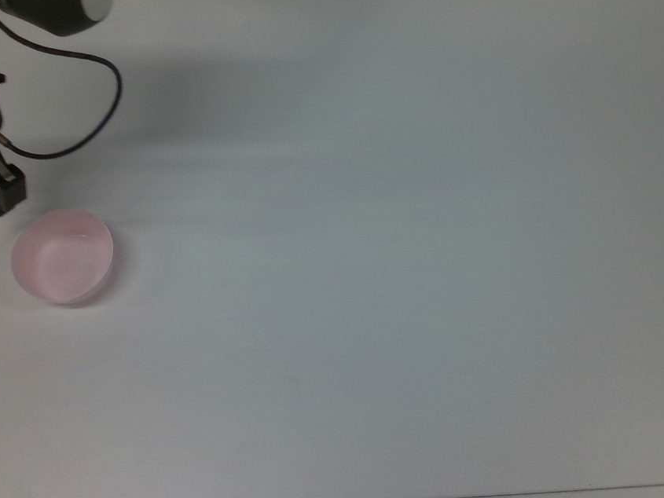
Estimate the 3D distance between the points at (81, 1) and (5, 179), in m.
0.217
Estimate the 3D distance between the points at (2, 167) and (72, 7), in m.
0.206
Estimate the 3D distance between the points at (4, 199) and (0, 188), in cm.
2.7
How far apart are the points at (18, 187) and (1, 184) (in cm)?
3.3
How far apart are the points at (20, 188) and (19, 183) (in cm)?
1.5
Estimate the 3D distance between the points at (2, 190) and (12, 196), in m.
0.041
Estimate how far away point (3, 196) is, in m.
0.728
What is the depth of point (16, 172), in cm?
71.4
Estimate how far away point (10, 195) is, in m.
0.752
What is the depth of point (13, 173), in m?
0.713
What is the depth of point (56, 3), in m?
0.590
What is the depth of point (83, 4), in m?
0.601
